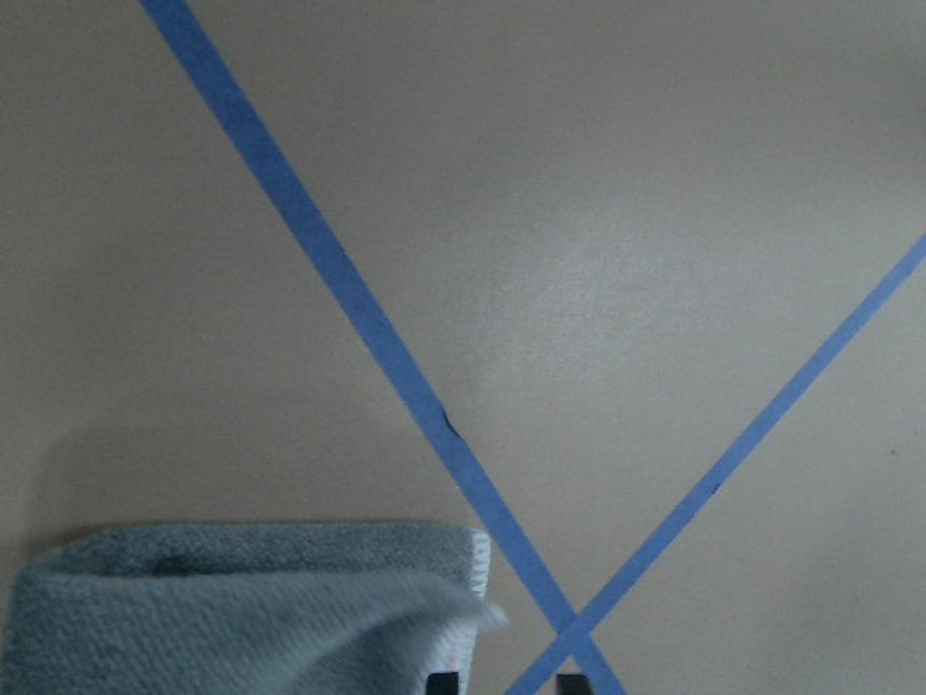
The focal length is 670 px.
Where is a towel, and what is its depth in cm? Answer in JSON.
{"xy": [178, 608], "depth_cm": 17.0}
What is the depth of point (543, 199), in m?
0.226
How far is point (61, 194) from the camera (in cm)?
16.3
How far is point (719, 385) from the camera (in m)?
0.271
